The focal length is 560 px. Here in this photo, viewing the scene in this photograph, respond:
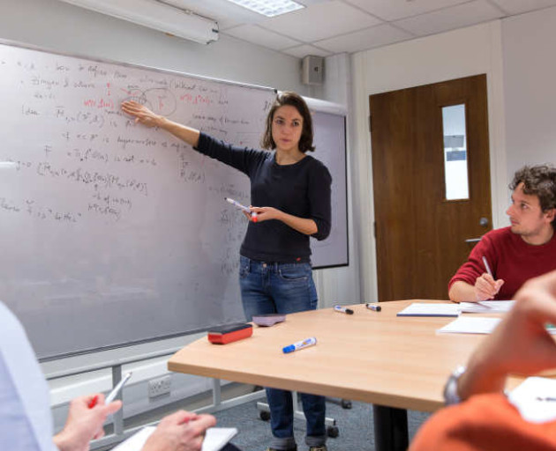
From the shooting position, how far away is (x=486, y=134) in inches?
155

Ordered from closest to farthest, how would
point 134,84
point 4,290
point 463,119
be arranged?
point 4,290
point 134,84
point 463,119

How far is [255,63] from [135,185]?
6.70ft

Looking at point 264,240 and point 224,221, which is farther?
point 224,221

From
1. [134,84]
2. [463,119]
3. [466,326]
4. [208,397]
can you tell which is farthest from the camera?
[463,119]

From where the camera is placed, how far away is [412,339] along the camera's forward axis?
4.58ft

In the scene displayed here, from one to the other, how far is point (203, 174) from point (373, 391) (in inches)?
74.1

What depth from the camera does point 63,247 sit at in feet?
7.39

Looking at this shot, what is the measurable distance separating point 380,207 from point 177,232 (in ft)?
7.37

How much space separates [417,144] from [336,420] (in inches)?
87.3

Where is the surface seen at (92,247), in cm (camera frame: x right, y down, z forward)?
(-78, 9, 233)

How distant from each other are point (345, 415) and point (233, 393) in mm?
820

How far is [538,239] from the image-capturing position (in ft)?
6.68

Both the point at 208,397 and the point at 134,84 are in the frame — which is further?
the point at 208,397

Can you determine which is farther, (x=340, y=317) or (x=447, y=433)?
(x=340, y=317)

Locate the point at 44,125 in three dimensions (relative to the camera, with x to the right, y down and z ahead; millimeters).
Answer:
(-932, -400, 2223)

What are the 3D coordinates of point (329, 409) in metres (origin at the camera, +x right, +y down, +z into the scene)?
(0.30, 1.06, 3.20)

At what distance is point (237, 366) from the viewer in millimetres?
1217

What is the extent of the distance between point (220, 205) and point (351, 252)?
193 cm

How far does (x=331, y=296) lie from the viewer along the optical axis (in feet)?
14.6

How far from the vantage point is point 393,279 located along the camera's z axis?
4.38m

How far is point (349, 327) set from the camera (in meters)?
1.59

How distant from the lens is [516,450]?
12.7 inches
